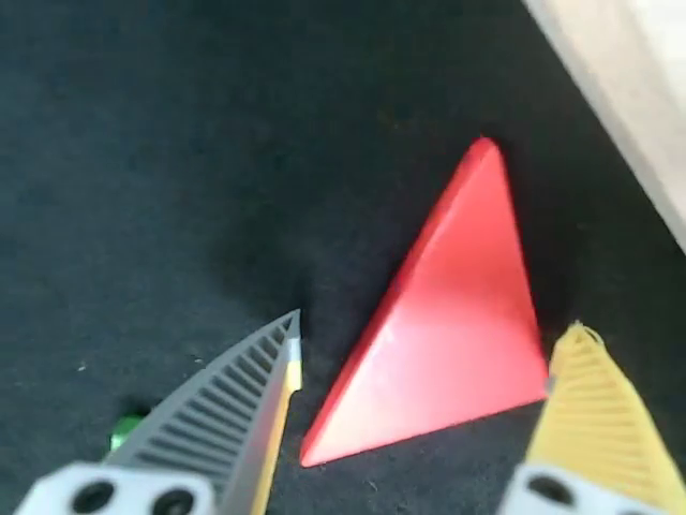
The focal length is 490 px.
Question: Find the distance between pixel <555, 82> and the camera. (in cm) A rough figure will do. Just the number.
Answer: 10

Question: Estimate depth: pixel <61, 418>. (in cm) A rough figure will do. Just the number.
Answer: 13

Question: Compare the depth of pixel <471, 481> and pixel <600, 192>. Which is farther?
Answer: pixel <471, 481>

